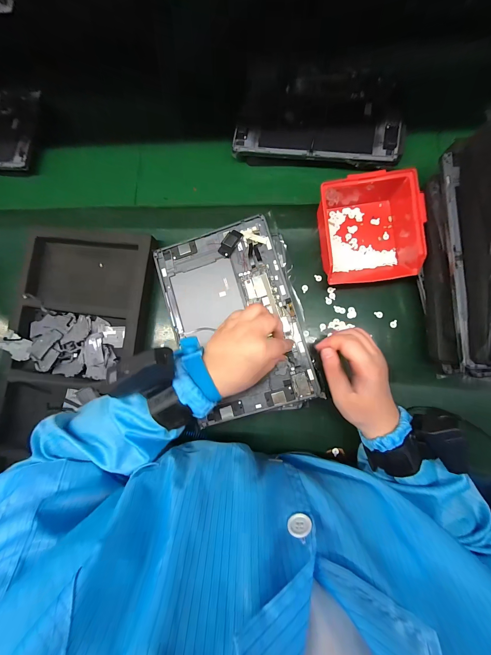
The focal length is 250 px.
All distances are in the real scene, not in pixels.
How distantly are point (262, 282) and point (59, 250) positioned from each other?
352 mm

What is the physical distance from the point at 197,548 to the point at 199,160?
1.727 ft

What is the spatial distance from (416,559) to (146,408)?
0.268 meters

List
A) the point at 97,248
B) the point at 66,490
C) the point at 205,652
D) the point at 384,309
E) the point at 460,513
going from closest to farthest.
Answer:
the point at 205,652 < the point at 66,490 < the point at 460,513 < the point at 384,309 < the point at 97,248

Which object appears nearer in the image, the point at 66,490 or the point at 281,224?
the point at 66,490

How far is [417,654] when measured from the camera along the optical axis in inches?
5.33

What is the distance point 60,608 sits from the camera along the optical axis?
0.410 ft

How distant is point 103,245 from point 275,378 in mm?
356

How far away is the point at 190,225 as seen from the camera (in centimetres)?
43.2

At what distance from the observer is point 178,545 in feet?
0.556

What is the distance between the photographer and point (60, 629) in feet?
0.393

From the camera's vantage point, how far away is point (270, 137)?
1.325 feet

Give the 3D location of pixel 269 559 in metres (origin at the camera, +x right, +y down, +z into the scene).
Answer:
(0.017, 0.167, 0.179)

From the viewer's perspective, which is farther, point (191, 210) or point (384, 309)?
point (191, 210)

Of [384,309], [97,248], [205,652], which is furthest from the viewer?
[97,248]

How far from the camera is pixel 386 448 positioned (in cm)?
26.2

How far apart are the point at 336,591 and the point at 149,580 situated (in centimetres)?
12.0

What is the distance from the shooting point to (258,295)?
0.340 metres

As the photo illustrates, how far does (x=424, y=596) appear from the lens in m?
0.178

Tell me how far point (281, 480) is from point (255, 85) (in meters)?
0.575

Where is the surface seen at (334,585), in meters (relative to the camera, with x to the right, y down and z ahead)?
(0.059, 0.170, 0.164)

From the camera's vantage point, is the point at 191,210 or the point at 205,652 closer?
the point at 205,652

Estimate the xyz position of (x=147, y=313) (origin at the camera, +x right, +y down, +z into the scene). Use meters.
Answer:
(-0.158, -0.022, 0.403)
